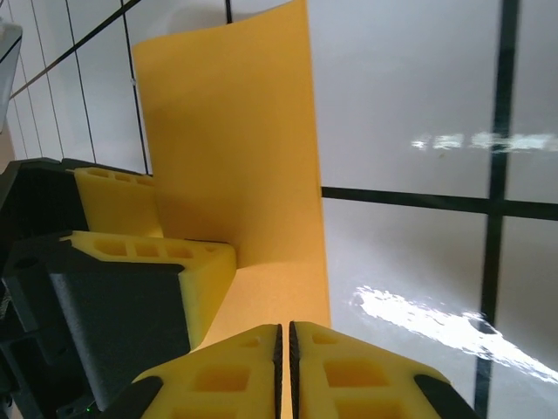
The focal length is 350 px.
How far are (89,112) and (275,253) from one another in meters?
0.23

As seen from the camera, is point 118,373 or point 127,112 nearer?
point 118,373

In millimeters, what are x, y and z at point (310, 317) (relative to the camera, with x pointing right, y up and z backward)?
(13, -43, -142)

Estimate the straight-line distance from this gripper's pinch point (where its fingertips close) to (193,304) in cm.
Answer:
4.0

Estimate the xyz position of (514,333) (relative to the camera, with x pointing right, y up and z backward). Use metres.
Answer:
(0.061, -0.031, -0.089)

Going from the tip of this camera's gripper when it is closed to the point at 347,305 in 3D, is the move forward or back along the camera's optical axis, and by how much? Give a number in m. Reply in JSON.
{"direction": "forward", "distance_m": 0.034}

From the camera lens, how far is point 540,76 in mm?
75

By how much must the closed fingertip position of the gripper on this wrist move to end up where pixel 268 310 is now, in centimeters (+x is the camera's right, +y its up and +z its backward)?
(-0.7, -1.0, -6.5)

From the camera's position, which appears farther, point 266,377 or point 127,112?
point 127,112

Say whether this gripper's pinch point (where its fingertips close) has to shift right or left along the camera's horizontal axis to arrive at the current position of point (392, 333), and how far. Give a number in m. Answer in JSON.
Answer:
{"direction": "right", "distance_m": 0.036}

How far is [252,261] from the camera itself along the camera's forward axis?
0.506 ft

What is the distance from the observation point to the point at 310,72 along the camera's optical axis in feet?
0.38

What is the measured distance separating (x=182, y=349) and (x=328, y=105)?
9.9 cm

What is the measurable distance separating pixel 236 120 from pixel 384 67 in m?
0.07

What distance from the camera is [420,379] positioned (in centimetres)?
6.1

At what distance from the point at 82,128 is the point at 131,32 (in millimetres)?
133

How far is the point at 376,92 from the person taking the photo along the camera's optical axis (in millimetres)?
102

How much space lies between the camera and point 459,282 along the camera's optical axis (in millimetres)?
96

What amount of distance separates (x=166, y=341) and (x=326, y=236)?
67mm

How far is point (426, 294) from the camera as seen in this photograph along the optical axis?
0.341 ft

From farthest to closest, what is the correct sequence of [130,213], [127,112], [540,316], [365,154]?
[127,112] > [130,213] > [365,154] > [540,316]

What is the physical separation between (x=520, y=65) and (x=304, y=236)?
8.4 centimetres

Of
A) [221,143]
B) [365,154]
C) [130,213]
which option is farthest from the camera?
[130,213]

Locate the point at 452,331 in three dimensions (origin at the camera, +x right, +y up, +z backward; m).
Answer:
(0.051, -0.035, -0.101)

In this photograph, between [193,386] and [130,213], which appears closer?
[193,386]

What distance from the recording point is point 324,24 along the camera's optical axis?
4.32 inches

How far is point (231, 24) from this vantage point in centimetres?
13.8
